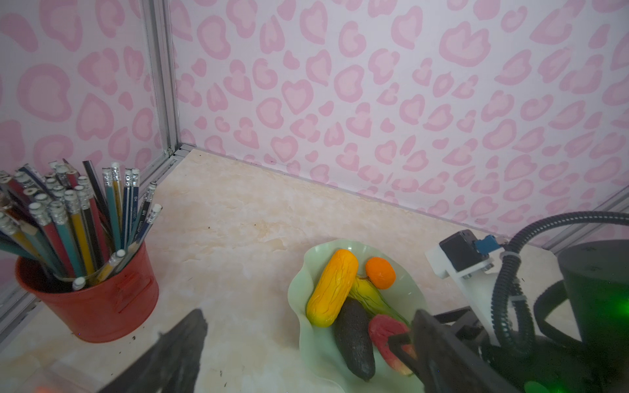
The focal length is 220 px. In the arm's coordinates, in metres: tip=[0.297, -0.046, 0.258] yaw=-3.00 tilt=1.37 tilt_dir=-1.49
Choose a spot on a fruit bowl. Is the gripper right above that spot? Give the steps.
Fruit bowl: pixel (385, 378)
Spot straight below the gripper: below the picture
Error right in the picture ≈ 0.178 m
Error up in the picture ≈ 0.045 m
Picture right, in the arm's axes = (cos(yaw), sin(yaw)) = (cos(-3.00), sin(-3.00)) = (-0.990, -0.141)
Picture up, in the arm's axes = (-sin(yaw), cos(yaw)) = (0.141, -0.990)
Move = error right × picture right + error up × picture up = 0.178 × (-0.990, -0.141) + 0.045 × (0.141, -0.990) = (-0.170, -0.070) m
New position = tip + move = (0.297, -0.046) + (-0.170, -0.070) = (0.127, -0.116) m
Length of the move = √((-0.170)² + (-0.070)²) = 0.184 m
Lined up (within 0.02 m)? 0.184 ≥ 0.02, so no
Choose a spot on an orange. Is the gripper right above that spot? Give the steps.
Orange: pixel (381, 273)
Spot straight below the gripper: below the picture
Error right in the picture ≈ 0.179 m
Error up in the picture ≈ 0.163 m
Picture right, in the arm's axes = (cos(yaw), sin(yaw)) = (cos(-3.00), sin(-3.00)) = (-0.990, -0.141)
Picture up, in the arm's axes = (-sin(yaw), cos(yaw)) = (0.141, -0.990)
Move = error right × picture right + error up × picture up = 0.179 × (-0.990, -0.141) + 0.163 × (0.141, -0.990) = (-0.154, -0.187) m
New position = tip + move = (0.297, -0.046) + (-0.154, -0.187) = (0.143, -0.233) m
Length of the move = √((-0.154)² + (-0.187)²) = 0.242 m
Lined up (within 0.02 m)? 0.242 ≥ 0.02, so no
